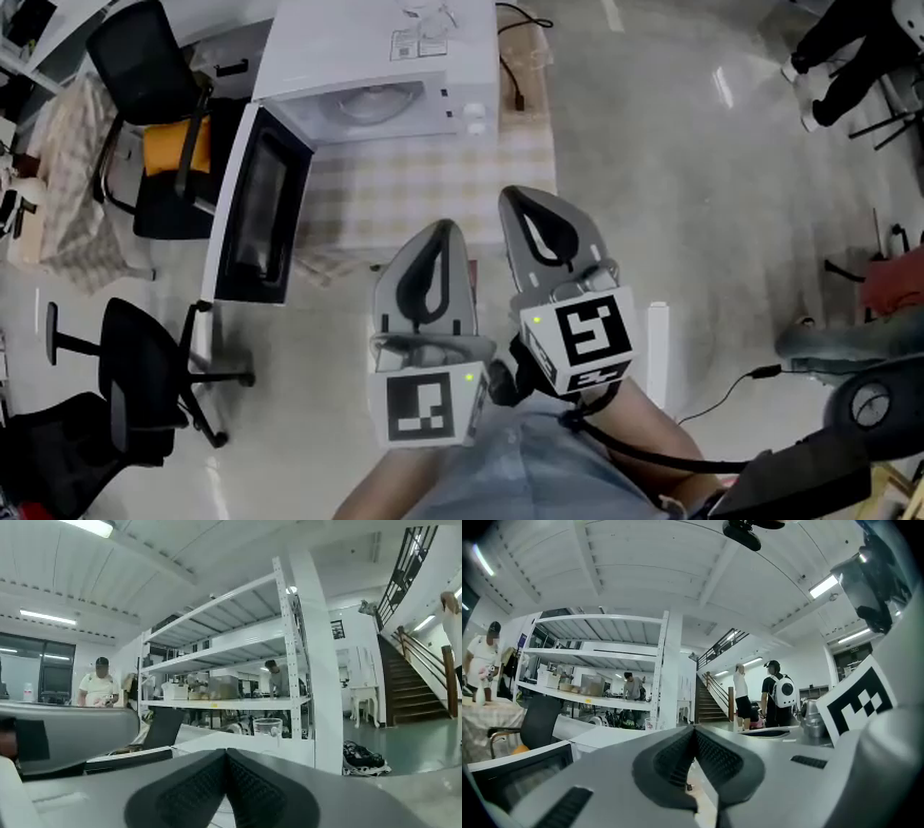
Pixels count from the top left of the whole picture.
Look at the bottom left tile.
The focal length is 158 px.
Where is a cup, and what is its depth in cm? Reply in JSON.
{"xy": [267, 726], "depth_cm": 39.5}
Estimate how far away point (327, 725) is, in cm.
105.1
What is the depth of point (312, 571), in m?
1.194
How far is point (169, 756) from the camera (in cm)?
47.4
